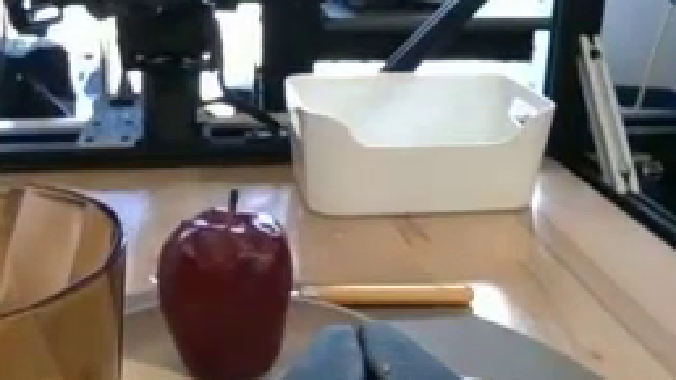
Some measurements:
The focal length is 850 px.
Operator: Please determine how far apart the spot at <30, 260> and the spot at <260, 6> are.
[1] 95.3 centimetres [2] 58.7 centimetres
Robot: [1] 95.3 centimetres
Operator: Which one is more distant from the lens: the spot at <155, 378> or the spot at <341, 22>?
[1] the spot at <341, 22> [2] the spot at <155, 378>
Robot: [1] the spot at <341, 22>
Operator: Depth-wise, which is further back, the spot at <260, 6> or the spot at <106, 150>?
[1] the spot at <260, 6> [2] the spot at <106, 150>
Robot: [1] the spot at <260, 6>
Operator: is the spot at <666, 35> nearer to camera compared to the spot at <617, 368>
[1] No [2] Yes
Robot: [1] No
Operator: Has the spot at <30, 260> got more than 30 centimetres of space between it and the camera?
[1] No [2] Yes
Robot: [1] No
